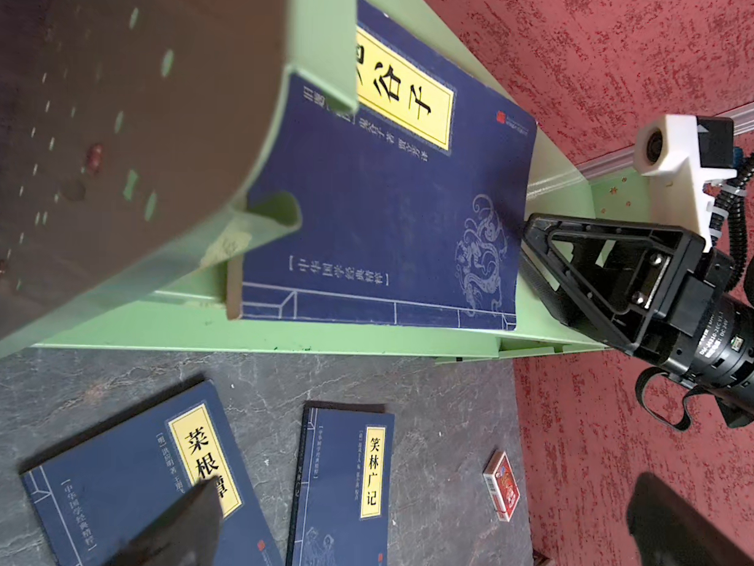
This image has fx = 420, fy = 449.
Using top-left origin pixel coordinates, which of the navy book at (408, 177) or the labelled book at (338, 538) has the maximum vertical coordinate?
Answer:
the labelled book
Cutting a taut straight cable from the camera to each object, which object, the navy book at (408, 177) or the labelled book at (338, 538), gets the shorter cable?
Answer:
the navy book
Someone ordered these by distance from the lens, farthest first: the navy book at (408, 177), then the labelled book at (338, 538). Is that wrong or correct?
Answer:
wrong
